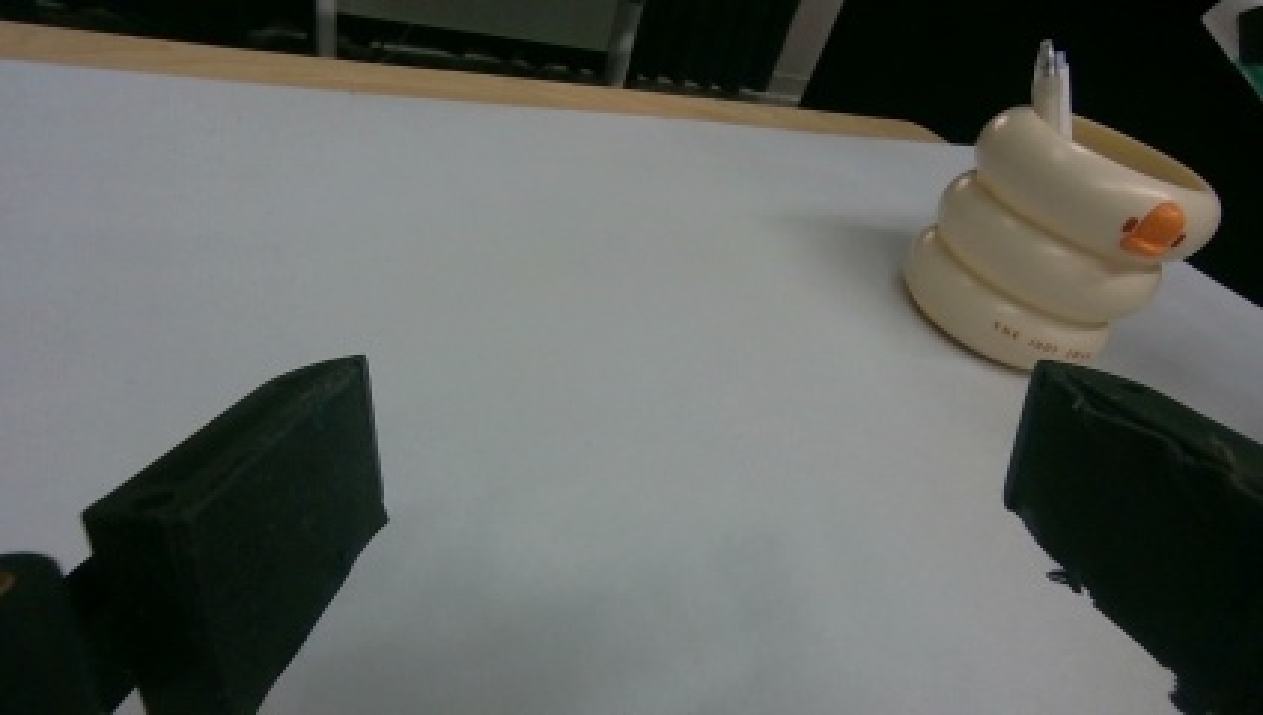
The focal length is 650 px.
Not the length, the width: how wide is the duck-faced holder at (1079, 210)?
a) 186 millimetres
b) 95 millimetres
b
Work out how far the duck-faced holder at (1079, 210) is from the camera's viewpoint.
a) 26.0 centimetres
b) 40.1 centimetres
a
